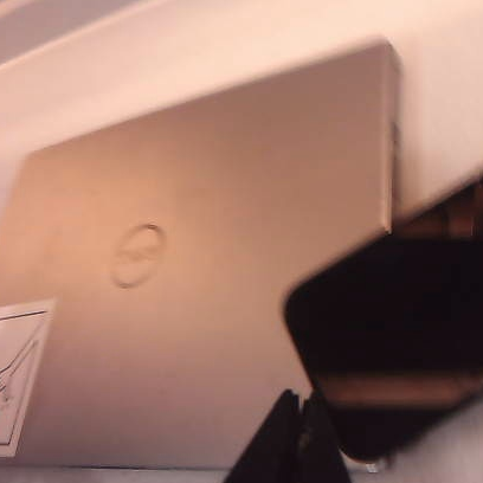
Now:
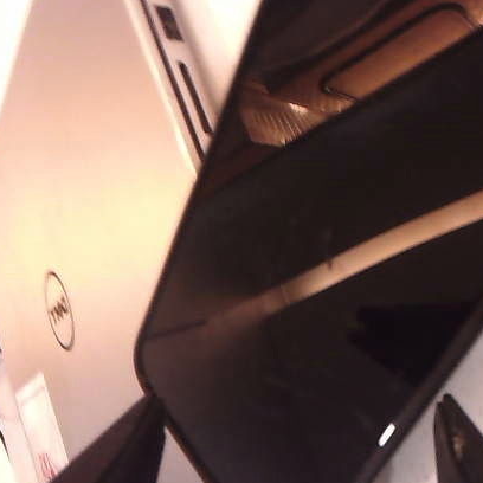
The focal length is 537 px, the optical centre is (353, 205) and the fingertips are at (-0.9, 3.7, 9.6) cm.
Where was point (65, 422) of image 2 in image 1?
[60, 347]
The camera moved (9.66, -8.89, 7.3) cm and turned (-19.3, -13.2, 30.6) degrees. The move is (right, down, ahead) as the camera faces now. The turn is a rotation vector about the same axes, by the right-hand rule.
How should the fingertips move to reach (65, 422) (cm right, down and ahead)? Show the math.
Match in image 1: (60, 347)
Lens distortion: small
With the camera's turn undone = (60, 347) rotated by (19.3, 13.2, -30.6) degrees = (265, 248)
Shift in x = 265 - 65 = 200 px
Pixels from centre = 265 - 353 = -88 px
Depth = (focal length * move right - pixels from centre * move ahead) / shift = (537 * 9.66 - (-88) * 7.3) / 200 = (5187.42 - (-642.4)) / 200 = 5829.82 / 200 = 29.1 cm
Right of the camera = (x - centre x) * depth / focal length = (65 - 353) * 29.1 / 537 = -15.6 cm
Down from the camera = (y - centre y) * depth / focal length = (422 - 205) * 29.1 / 537 = 11.8 cm
From the fingertips = (right, down, depth) - fingertips = (-15.6, 11.8, 29.1) - (-0.9, 3.7, 9.6) = (-14.7, 8.1, 19.5) cm
Would closing now pinch that exact spot? no
